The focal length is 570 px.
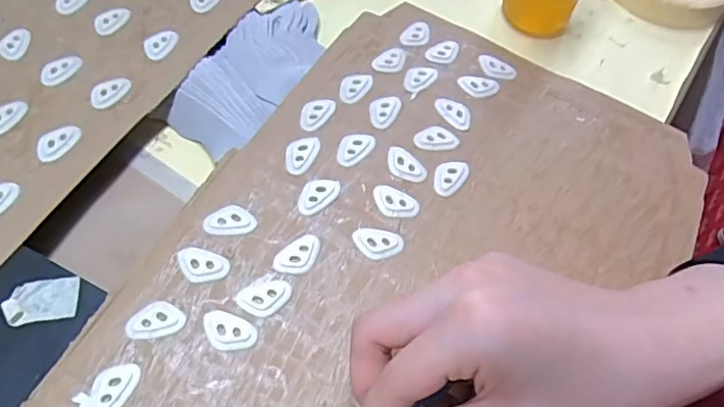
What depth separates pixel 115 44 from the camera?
1.179 ft

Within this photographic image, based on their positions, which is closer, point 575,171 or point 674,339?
point 674,339

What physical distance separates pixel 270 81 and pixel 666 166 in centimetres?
24.5

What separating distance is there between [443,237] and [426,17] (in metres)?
0.166

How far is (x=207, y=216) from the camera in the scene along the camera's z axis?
291 mm

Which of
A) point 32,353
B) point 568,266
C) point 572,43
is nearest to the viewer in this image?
point 32,353

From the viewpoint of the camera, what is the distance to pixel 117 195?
12.81 inches

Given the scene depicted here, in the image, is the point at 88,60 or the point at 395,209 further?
the point at 88,60

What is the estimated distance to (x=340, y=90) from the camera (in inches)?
13.47

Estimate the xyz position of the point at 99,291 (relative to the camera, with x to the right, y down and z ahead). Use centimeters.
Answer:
(-13.1, 4.4, 28.6)

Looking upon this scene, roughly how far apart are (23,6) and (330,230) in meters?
0.255

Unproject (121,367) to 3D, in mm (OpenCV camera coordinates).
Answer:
(-106, 72, 253)

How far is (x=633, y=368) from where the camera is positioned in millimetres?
205

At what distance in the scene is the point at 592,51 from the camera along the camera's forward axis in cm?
41.8

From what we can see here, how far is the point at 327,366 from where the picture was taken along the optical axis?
26.2 centimetres

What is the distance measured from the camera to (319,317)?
0.273m

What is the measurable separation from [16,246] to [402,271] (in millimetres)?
192

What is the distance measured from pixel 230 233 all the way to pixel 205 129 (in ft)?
0.288

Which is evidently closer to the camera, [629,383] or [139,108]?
[629,383]

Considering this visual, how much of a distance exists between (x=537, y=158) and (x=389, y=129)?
8.8 cm

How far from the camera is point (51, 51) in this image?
1.147 feet

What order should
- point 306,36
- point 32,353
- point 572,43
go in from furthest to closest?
point 572,43 → point 306,36 → point 32,353

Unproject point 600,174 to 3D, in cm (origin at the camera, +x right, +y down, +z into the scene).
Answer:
(13.8, -1.7, 33.3)
